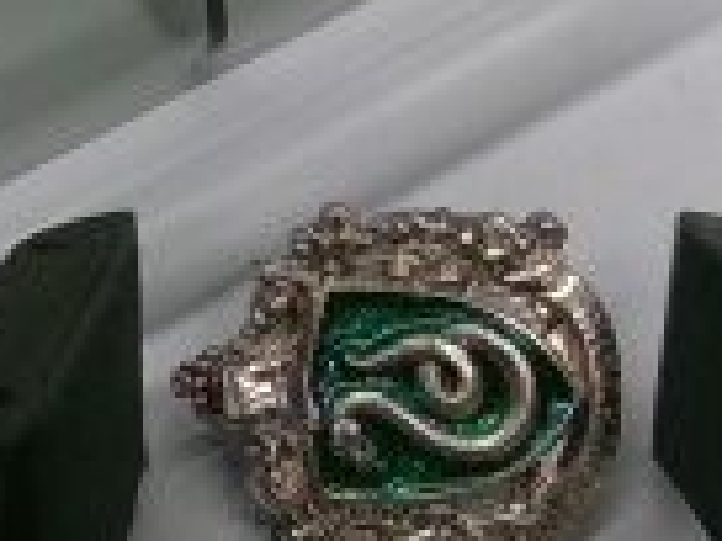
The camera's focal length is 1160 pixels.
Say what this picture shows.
It shows an ornate silver-coloured crest with a snake on a green shield, lying on a pale surface between two dark gripper fingers.

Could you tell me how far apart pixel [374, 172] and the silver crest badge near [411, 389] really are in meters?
0.031

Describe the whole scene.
An ornate silver-coloured crest with a green shield and a raised snake-like figure lies on its side on a pale surface. Dark gripper fingers are visible at the left and right edges. Behind it, a pale ridge runs diagonally, with a grey-green area in the upper left corner.

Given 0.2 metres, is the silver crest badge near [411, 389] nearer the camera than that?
yes

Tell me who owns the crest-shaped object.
Can't tell from the photo.

